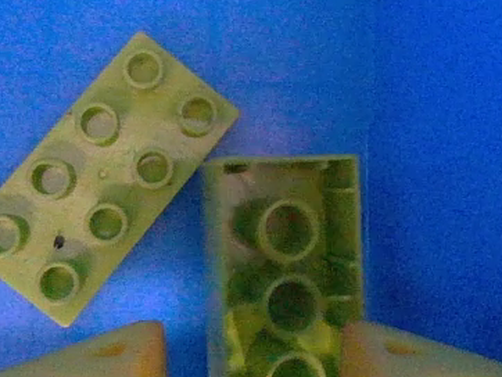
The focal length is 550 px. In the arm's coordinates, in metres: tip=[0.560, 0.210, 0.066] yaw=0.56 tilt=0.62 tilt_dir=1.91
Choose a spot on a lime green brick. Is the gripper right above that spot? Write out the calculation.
Lime green brick: at (70, 212)
Where the gripper would land: (235, 325)
Gap right in the image ≈ -0.037 m
Gap up in the image ≈ 0.024 m
Image right, in the arm's axes = (cos(yaw), sin(yaw)) = (cos(0.56), sin(0.56)) = (0.847, 0.531)
Image up, in the arm's axes = (-sin(yaw), cos(yaw)) = (-0.531, 0.847)
Move = gap right × image right + gap up × image up = -0.037 × (0.847, 0.531) + 0.024 × (-0.531, 0.847) = (-0.044, 0.001) m
New position = tip + move = (0.560, 0.210) + (-0.044, 0.001) = (0.516, 0.211) m
Length of the move = √((-0.044)² + 0.001²) = 0.044 m
Lined up (within 0.02 m)? 0.044 ≥ 0.02, so no
